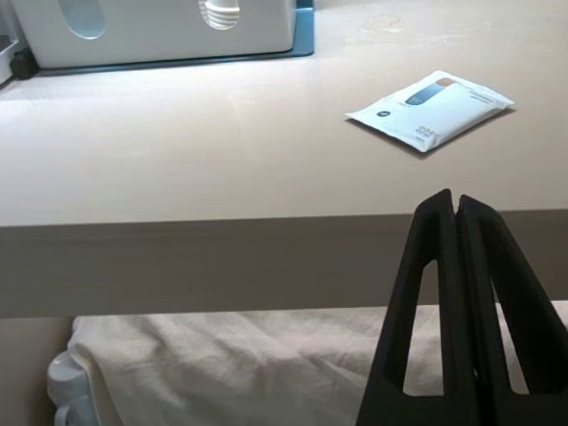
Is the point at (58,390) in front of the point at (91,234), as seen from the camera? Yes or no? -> no
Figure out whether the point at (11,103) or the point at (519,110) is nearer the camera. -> point at (519,110)
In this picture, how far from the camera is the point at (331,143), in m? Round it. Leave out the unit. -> 0.52
